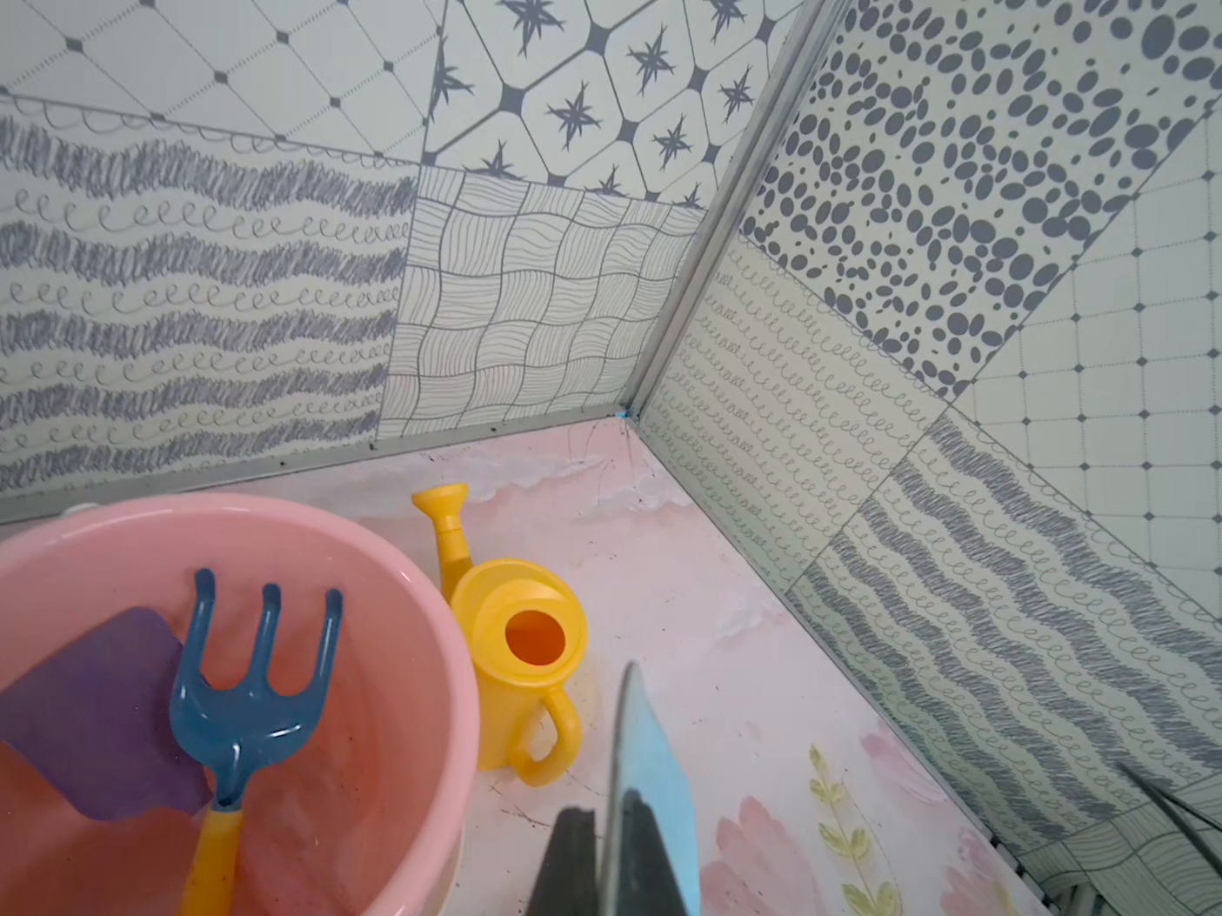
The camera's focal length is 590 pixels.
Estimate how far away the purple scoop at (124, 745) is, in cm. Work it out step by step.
Physical size ~ 8.8 cm
Opposite edges: (62, 648), (165, 808)
Size in the image = sqrt((165 - 62)**2 + (808 - 648)**2) = 190 px
Depth = focal length * physical size / size in the image = 590 * 8.8 / 190 = 27.3 cm
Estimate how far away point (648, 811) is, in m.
0.092
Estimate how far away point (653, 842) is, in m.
0.084
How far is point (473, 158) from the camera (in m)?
0.489
